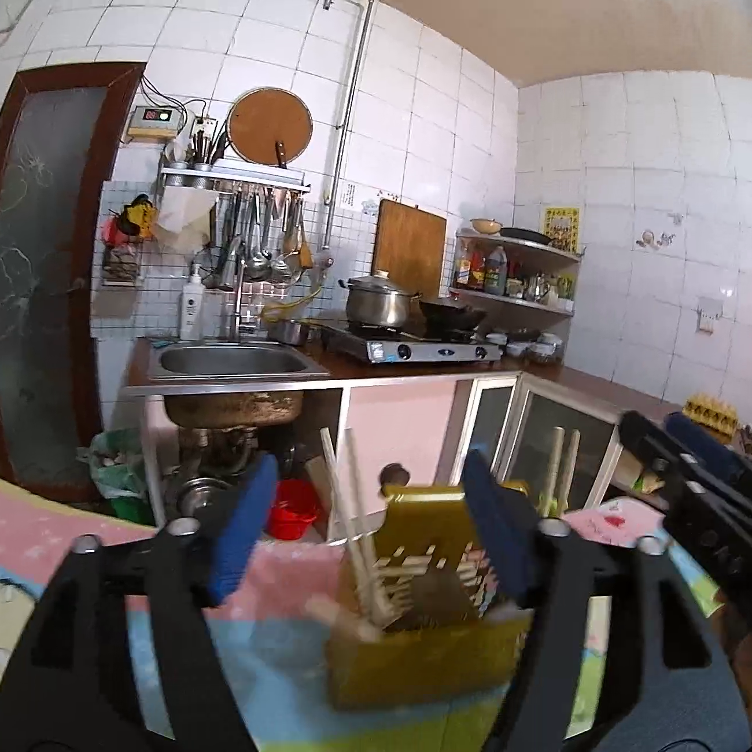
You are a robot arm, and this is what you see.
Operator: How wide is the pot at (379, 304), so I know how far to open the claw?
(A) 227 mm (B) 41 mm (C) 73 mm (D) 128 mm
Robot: (A) 227 mm
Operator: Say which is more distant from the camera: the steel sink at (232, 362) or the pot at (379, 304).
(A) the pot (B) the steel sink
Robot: (A) the pot
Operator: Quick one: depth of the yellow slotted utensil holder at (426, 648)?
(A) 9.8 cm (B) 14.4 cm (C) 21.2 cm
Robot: (B) 14.4 cm
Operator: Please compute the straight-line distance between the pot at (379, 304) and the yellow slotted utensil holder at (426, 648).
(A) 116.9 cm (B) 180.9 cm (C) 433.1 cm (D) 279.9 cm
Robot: (A) 116.9 cm
